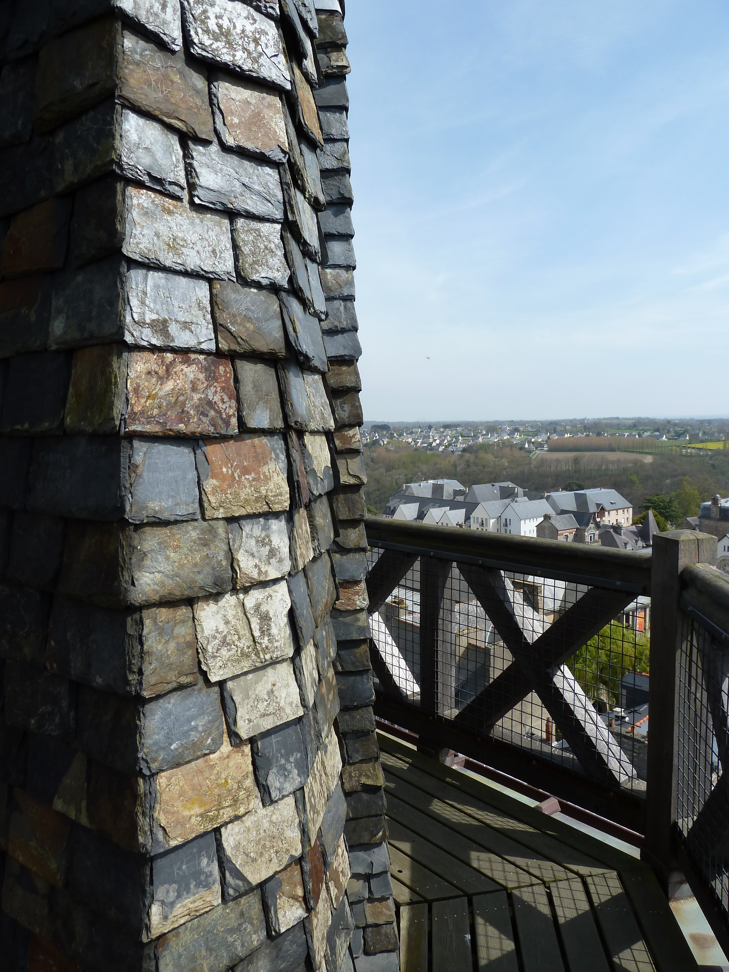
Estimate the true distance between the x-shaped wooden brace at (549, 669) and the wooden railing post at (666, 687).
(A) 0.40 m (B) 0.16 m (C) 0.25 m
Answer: (A)
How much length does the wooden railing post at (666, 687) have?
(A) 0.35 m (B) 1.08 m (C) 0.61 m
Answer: (B)
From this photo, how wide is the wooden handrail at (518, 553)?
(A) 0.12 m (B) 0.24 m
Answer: (A)
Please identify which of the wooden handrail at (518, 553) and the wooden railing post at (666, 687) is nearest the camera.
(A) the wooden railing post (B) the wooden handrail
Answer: (A)
